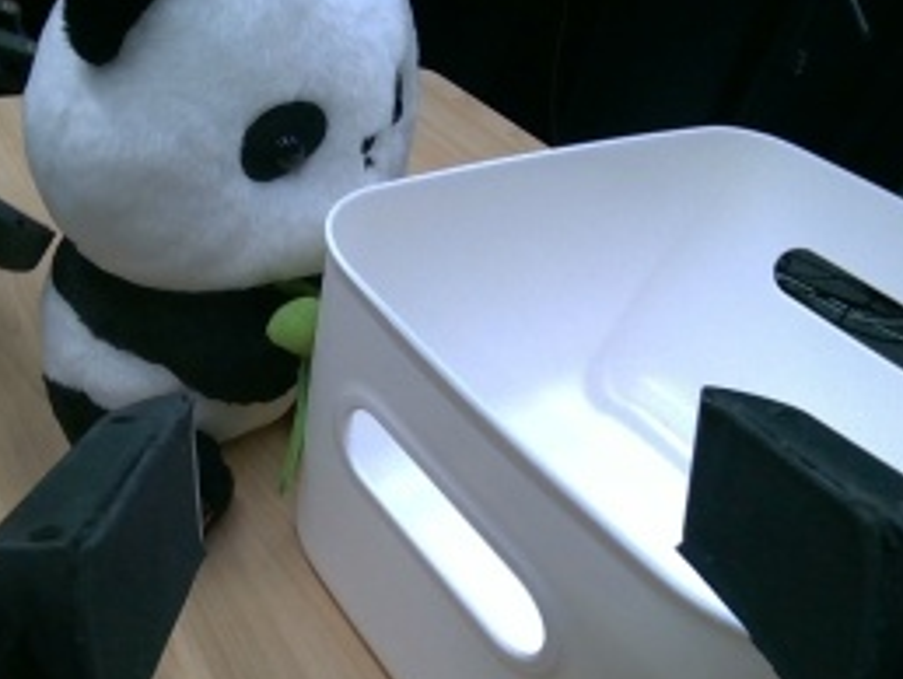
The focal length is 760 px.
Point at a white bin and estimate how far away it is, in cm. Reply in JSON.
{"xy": [551, 292], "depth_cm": 35.2}
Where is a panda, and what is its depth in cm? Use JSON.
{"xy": [222, 92], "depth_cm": 22.0}
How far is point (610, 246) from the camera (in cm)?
35.7
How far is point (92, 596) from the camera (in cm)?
6.6
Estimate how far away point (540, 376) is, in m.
0.390
